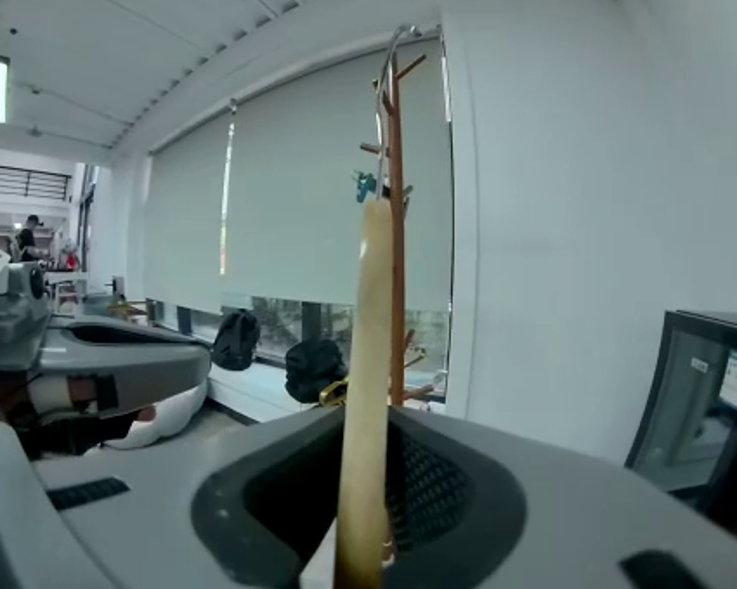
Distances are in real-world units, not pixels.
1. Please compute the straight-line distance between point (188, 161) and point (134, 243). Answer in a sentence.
My estimate is 1.35 m.
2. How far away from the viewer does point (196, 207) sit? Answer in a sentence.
The depth is 2.01 m.
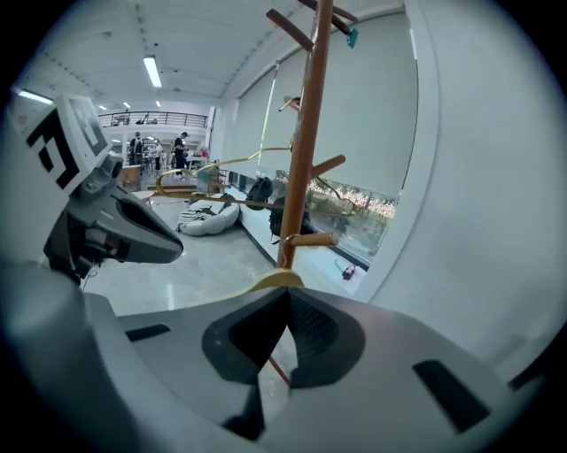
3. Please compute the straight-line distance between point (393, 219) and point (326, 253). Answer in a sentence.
My estimate is 0.61 m.
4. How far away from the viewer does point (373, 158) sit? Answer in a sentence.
The depth is 0.67 m.
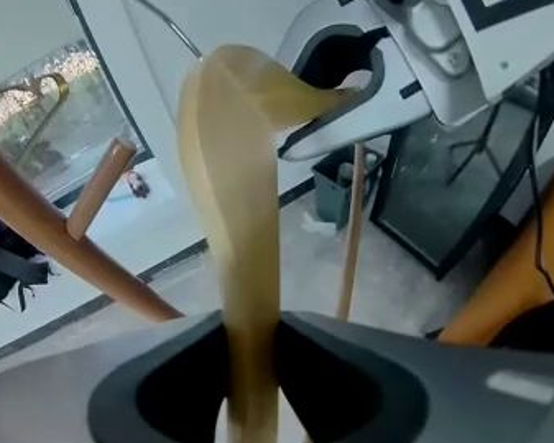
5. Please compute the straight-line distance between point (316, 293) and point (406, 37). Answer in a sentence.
My estimate is 0.94 m.
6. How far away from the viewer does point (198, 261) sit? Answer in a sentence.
The depth is 1.07 m.
